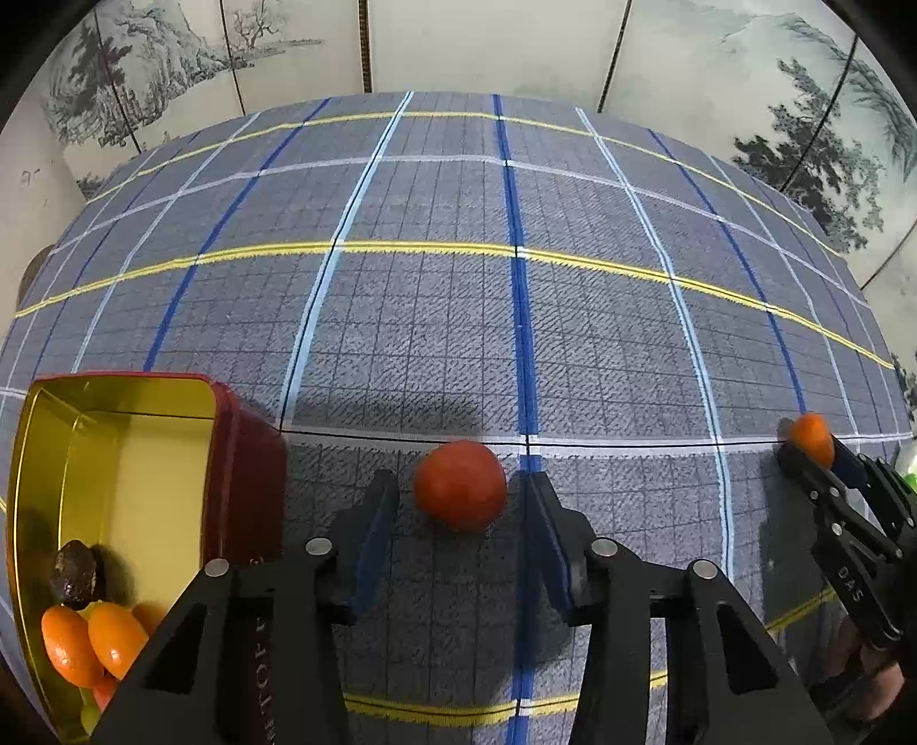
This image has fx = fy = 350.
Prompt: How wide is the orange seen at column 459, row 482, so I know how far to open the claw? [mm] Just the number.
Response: 30

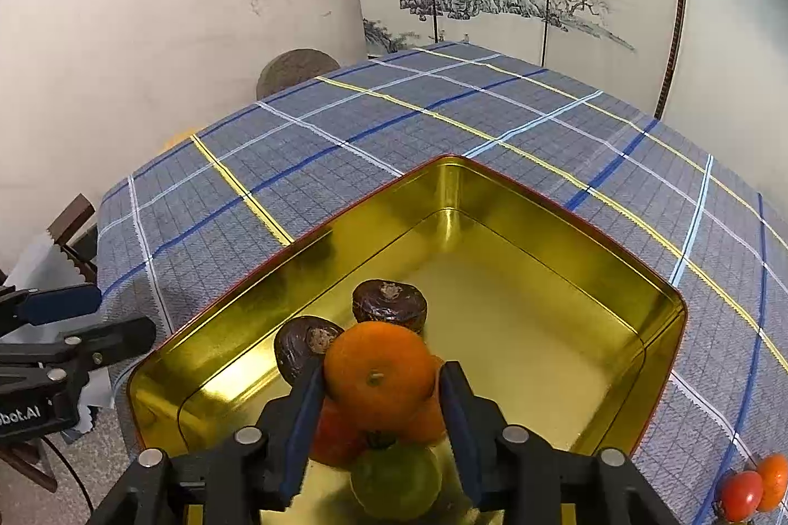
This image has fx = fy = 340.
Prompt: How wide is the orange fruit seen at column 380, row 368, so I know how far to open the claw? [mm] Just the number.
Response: 35

